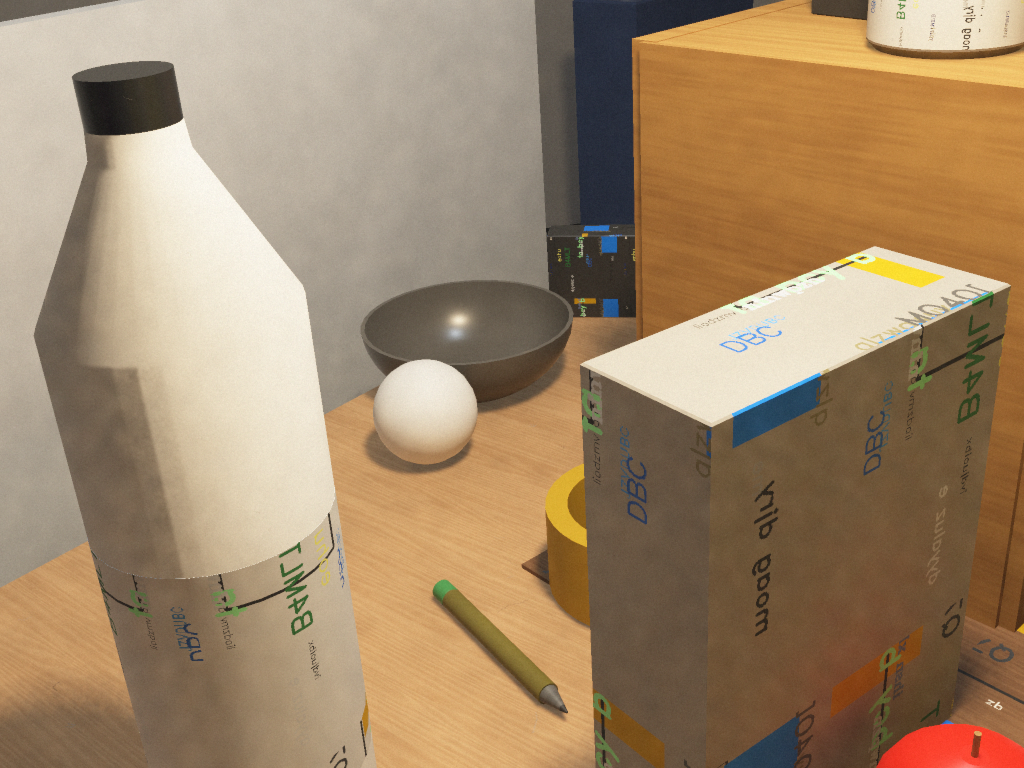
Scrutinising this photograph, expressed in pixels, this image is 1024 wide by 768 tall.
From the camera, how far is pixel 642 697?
16.60 inches

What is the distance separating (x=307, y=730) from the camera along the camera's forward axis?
0.426 metres

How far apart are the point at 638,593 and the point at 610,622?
0.026 meters

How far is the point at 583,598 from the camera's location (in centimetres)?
58.3

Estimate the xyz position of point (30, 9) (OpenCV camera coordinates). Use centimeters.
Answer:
(-111.4, -86.6, 269.1)

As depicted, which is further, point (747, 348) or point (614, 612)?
point (614, 612)

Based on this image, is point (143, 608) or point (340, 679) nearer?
point (143, 608)

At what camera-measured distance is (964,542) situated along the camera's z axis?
1.536 ft

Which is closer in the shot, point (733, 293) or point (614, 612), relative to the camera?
point (614, 612)

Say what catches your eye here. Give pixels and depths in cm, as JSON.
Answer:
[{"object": "box", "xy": [789, 517], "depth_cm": 38.4}]

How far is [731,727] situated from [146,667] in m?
0.205

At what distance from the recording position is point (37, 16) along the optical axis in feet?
2.434

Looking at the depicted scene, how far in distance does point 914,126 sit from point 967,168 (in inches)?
1.18

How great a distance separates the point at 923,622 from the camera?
46.9 cm

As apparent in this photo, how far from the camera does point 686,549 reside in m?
0.372

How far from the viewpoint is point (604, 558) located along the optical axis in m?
0.413

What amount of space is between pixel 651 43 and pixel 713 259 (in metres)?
0.116

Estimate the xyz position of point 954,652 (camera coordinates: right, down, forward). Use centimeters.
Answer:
(18.9, 11.4, 49.6)
